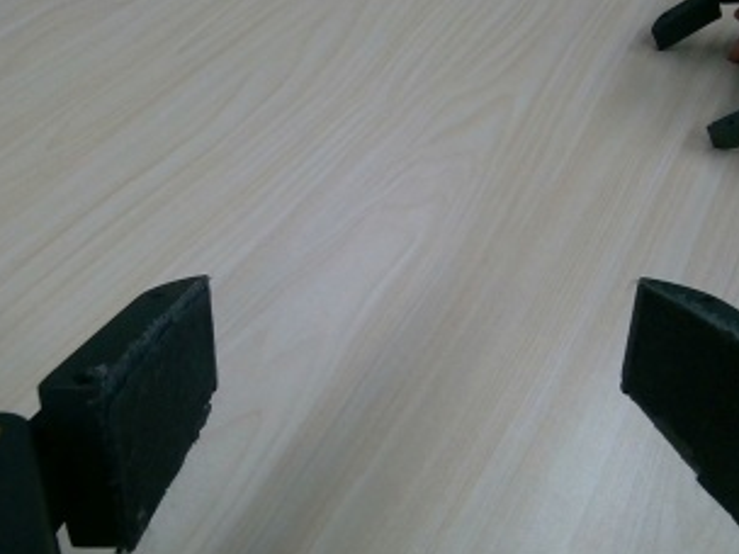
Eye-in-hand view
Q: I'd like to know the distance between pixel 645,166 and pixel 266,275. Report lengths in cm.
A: about 22.5 centimeters
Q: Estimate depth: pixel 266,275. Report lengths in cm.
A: about 25.2 centimeters
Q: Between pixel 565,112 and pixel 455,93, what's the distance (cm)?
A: about 6.8 centimeters
